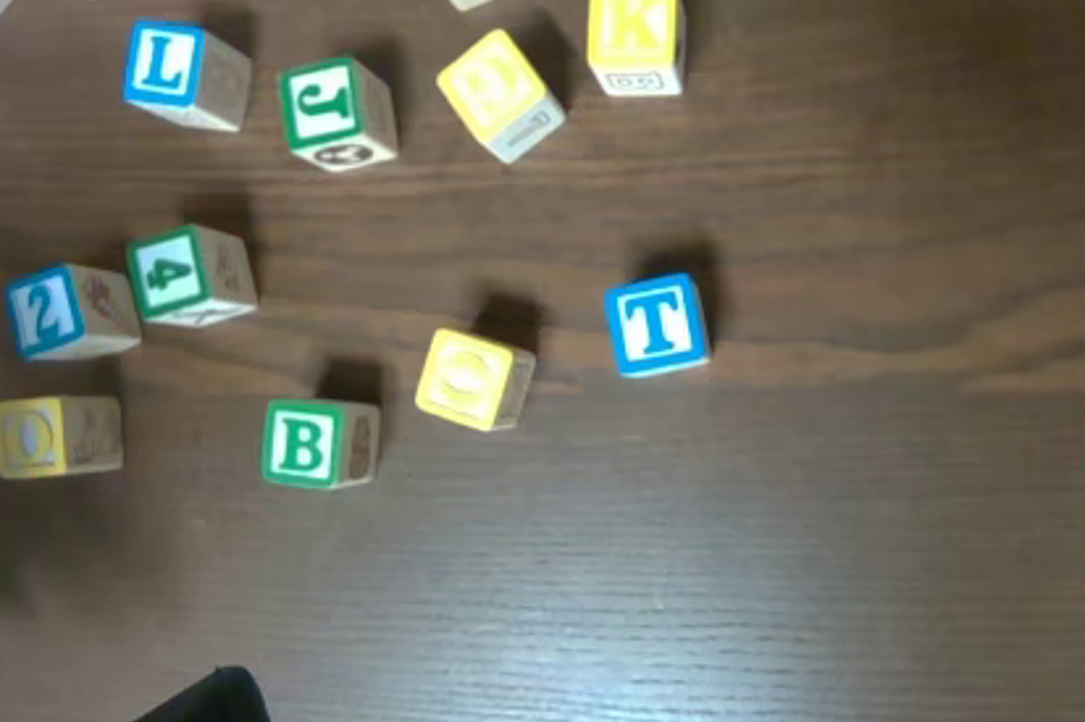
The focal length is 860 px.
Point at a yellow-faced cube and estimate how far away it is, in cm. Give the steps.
Location: (476, 379)
Endpoints: (424, 367), (527, 398)
Size in the image = √((527 - 424)² + (398 - 367)²) = 108 px
True size ≈ 3.9 cm
Distance from the camera = focal length × true size / size in the image = 860 × 3.9 / 108 = 31.1 cm
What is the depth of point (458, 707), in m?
0.33
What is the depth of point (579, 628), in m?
0.33
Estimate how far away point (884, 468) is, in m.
0.31
